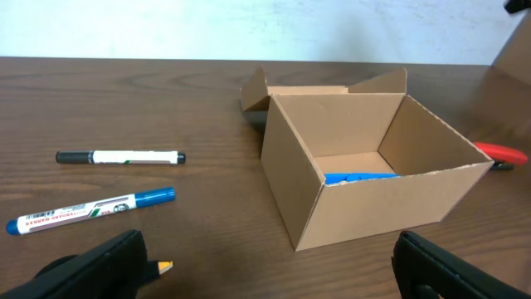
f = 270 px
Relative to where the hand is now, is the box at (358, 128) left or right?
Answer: Looks like right.
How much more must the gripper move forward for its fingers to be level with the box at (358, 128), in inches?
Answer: About 10.9 in.
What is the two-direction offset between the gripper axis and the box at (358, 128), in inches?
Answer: To center the box at (358, 128) on the tool axis, the gripper moves 4.9 in to the right and 2.5 in down.
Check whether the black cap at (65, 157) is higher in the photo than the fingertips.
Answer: Yes.
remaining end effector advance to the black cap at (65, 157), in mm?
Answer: That'd be 196 mm.
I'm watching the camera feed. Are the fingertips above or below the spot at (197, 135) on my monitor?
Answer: The fingertips appear below the spot at (197, 135) in the picture.
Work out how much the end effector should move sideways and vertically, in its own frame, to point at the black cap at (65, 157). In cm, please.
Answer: The alignment correction needed for the black cap at (65, 157) in gripper coordinates is 22.9 cm to the left and 6.9 cm down.
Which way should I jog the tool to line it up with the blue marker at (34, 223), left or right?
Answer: It's left for the blue marker at (34, 223).
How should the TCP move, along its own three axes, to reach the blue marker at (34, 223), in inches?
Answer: Go 8.1 in to the left, 3.5 in down and 4.4 in forward.
